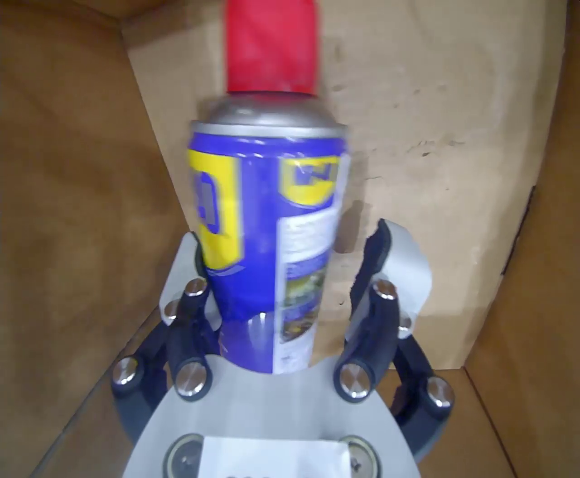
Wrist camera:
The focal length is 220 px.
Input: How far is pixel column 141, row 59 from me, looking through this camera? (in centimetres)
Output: 12.1cm.
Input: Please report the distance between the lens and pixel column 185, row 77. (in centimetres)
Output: 12.4cm.
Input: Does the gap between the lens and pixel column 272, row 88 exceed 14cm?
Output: No.
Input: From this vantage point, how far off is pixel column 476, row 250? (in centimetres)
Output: 14.8cm.
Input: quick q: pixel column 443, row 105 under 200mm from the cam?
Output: Yes.
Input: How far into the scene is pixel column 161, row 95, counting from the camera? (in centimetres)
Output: 12.9cm.
